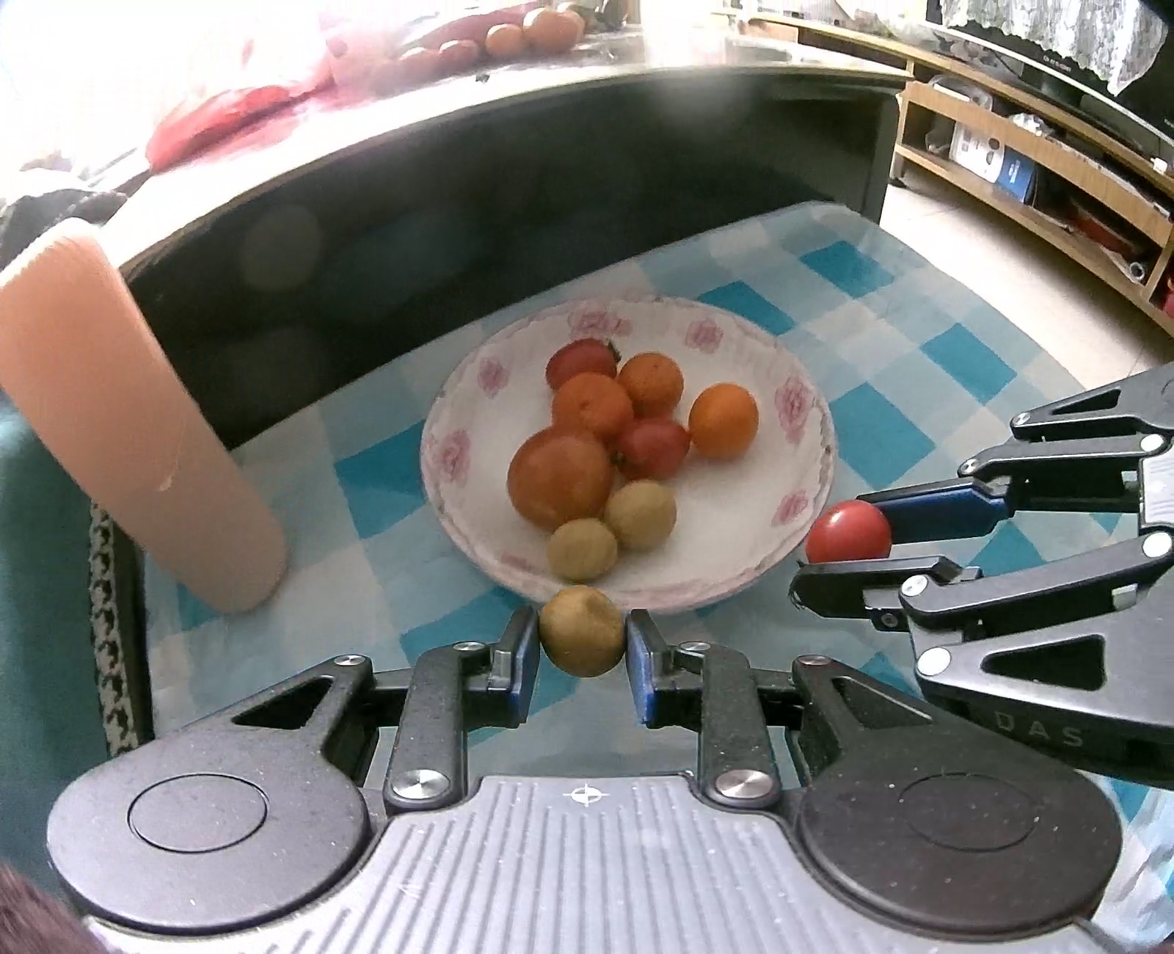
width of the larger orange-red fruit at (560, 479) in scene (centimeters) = 4
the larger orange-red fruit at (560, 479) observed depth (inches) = 8
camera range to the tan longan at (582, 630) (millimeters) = 136
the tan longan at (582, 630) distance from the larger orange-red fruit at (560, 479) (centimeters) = 8
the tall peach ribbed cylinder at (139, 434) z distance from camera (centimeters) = 14
